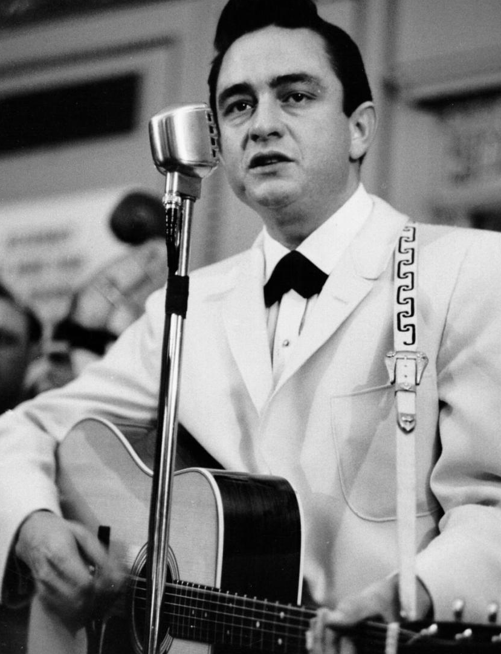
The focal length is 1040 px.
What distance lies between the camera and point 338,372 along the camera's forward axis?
7.59 ft

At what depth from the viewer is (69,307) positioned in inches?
99.9

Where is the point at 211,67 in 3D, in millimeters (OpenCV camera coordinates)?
(-93, -621, 2502)

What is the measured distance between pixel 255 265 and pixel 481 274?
0.53 metres

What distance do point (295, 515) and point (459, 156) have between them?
922 millimetres

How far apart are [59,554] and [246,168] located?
39.1 inches

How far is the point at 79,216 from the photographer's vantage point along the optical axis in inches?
101

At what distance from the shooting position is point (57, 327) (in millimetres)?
2538

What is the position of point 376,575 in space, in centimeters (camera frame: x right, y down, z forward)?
(27, 53, 223)

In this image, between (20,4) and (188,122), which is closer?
(188,122)

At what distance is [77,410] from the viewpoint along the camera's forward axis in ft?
8.19

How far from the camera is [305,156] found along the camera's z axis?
2384mm

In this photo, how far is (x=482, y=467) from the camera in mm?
2231

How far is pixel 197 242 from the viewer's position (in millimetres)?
2501

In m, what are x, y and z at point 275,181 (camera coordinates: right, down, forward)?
(0.06, -0.34, 2.41)

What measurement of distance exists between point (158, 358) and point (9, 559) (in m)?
0.59

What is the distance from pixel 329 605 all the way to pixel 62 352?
881mm

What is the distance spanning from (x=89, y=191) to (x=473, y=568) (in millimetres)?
1277

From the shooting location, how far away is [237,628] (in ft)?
6.97
